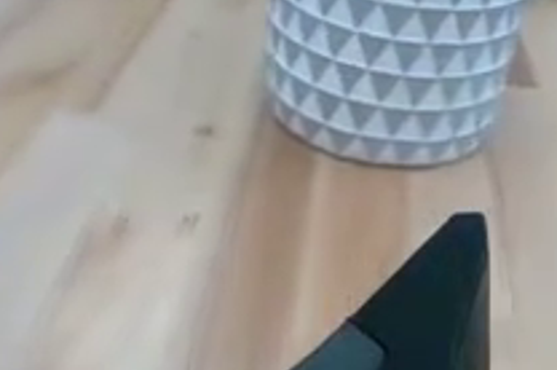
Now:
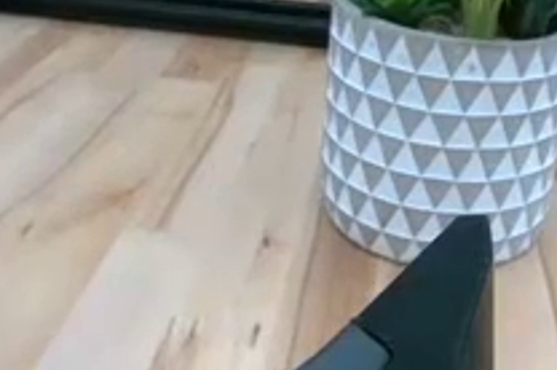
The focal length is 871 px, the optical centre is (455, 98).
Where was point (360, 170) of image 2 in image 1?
[304, 59]
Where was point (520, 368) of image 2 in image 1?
hidden
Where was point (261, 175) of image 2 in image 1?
[201, 64]
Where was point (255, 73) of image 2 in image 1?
out of view
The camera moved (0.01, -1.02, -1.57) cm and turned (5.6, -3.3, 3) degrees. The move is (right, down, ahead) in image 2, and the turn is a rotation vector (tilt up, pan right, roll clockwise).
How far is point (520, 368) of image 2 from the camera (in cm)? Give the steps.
Match in image 1: hidden, so can't triangulate
Depth by eye ≈ 38.4 cm
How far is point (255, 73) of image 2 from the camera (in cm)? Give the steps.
Match in image 1: out of view, so can't triangulate
Depth by eye ≈ 67.6 cm
